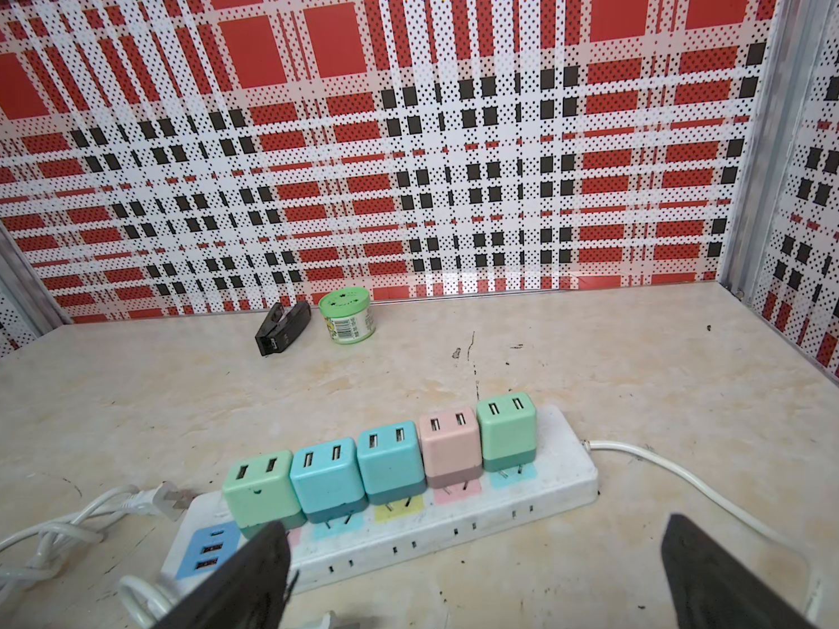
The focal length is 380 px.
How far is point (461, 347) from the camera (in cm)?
48.2
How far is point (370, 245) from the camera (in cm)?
64.2
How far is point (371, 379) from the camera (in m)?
0.447
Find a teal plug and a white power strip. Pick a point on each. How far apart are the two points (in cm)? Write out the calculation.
Teal plug: pixel (507, 414), depth ~ 26.0 cm
White power strip: pixel (342, 548), depth ~ 24.4 cm
Offset across the image ~ 13.3 cm
Depth offset = 26.0 - 24.4 = 1.6 cm
Straight-line distance = sqrt(offset across the image**2 + depth offset**2) = sqrt(13.3**2 + 1.6**2) = 13.4 cm
